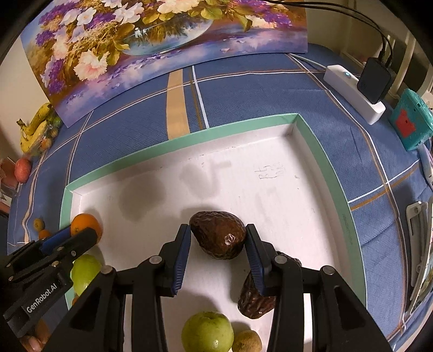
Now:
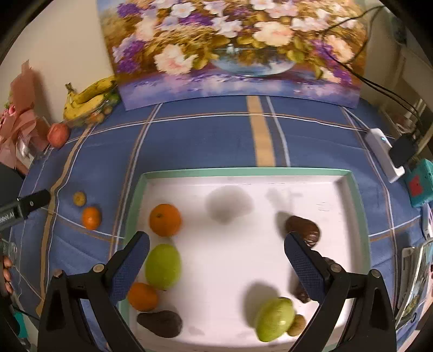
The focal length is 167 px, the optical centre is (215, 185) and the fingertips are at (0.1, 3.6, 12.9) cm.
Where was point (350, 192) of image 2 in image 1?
[307, 144]
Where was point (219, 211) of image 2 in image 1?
[131, 209]
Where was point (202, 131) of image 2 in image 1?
[119, 125]
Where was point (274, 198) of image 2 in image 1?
[191, 177]
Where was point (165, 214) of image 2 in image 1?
[78, 224]
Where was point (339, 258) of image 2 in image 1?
[307, 244]
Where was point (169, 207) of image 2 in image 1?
[84, 216]
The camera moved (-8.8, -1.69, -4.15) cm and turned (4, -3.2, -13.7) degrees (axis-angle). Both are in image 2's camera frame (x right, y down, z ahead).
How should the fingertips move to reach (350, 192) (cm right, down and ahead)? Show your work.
Match in image 1: (307, 144)
Lens distortion: too large to triangulate
Depth ≈ 17.5 cm
Right of the camera ≈ 18.8 cm
Down from the camera ≈ 0.9 cm
Offset = (right, down, depth) − fingertips = (18.8, 0.9, 17.5) − (0.1, 3.6, 12.9) = (18.7, -2.7, 4.6) cm
Between the fingers? no
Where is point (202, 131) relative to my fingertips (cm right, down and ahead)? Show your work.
Match in image 1: (119, 125)
Lens distortion: too large to triangulate
Depth ≈ 26.7 cm
Right of the camera ≈ -2.2 cm
Down from the camera ≈ -9.1 cm
Offset = (right, down, depth) − fingertips = (-2.2, -9.1, 26.7) − (0.1, 3.6, 12.9) = (-2.3, -12.7, 13.8) cm
Between the fingers? no
